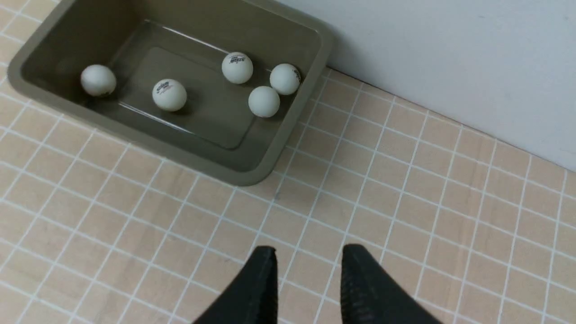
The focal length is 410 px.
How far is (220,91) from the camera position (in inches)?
21.11

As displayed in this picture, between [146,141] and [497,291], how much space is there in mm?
415

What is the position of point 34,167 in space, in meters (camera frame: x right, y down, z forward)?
(-0.309, -0.003, 0.485)

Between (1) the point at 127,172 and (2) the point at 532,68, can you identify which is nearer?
(2) the point at 532,68

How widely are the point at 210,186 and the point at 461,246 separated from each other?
1.004ft

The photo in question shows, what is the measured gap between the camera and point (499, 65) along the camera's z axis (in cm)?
44.3

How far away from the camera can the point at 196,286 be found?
44.3 centimetres

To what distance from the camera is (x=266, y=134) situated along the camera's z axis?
1.691 feet

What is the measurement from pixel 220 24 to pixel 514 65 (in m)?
0.353

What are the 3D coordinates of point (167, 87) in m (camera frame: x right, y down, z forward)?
(-0.154, -0.097, 0.489)

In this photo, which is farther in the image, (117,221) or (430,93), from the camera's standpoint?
(430,93)

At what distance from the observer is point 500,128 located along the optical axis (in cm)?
52.8

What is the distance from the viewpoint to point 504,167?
52.7 cm

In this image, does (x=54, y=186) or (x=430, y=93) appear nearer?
(x=54, y=186)

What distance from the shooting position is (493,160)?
52.9 centimetres

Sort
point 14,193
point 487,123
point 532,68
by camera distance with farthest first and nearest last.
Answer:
point 487,123
point 14,193
point 532,68

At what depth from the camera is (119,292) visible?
435 mm

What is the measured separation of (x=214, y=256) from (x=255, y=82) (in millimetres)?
234

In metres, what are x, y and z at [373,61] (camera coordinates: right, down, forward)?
(0.098, -0.137, 0.522)

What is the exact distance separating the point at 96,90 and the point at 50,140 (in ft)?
0.269

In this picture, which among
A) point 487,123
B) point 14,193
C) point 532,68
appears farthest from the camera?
point 487,123

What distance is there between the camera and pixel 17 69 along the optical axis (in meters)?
0.431

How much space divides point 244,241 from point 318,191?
0.354 feet
